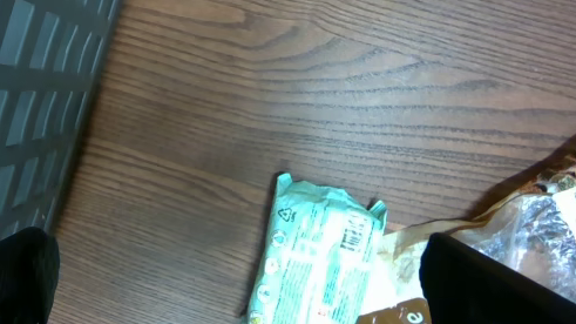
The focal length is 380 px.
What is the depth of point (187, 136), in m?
0.29
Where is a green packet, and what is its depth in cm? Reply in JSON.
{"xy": [324, 233], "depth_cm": 25.8}
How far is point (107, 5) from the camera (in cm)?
24.3
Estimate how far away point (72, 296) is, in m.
0.30
